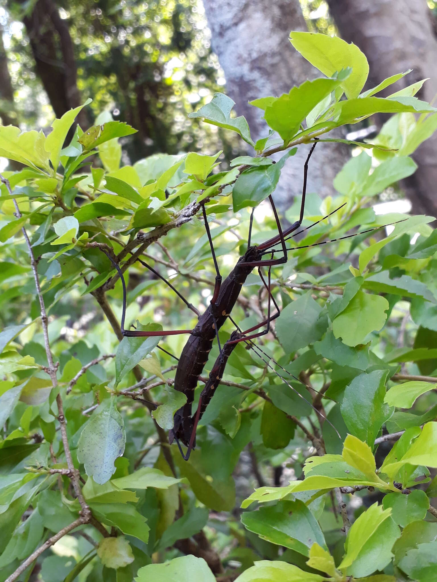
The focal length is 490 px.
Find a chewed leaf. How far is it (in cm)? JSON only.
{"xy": [102, 442], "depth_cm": 18.0}
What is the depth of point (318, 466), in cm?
16.5
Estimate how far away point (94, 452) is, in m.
0.178
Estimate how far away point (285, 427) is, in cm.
23.9
